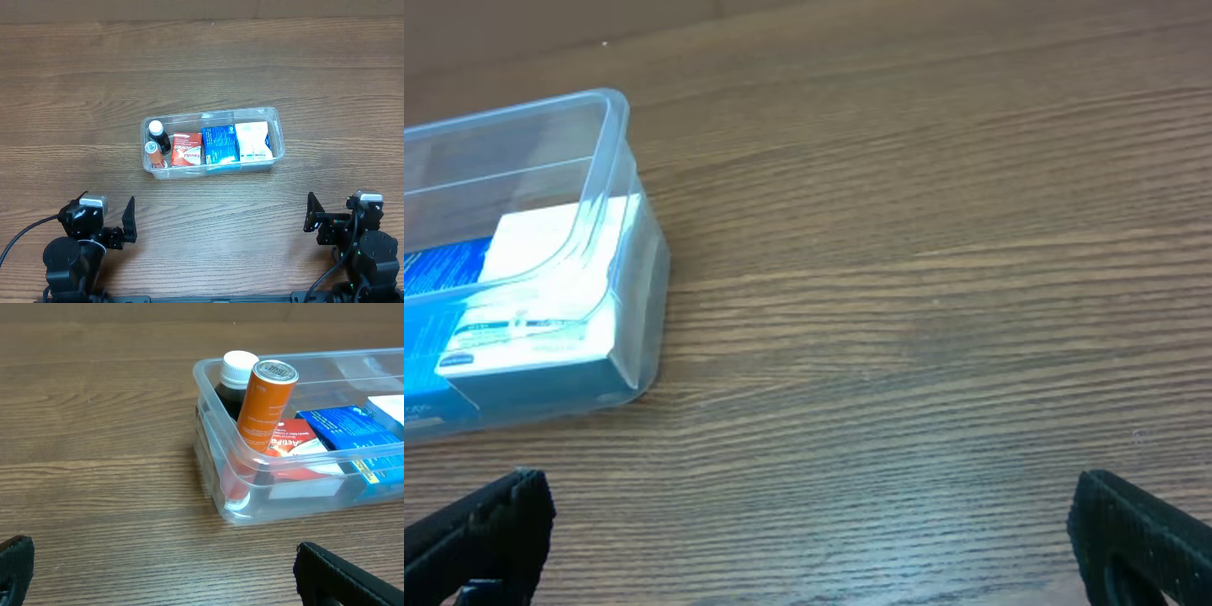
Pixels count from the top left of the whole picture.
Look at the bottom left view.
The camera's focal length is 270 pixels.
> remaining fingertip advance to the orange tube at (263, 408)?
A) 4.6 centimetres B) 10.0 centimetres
B
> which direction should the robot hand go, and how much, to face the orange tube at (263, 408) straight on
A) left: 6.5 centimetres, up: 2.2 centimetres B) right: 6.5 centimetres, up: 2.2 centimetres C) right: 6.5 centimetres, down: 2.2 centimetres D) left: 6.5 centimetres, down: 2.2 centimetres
B
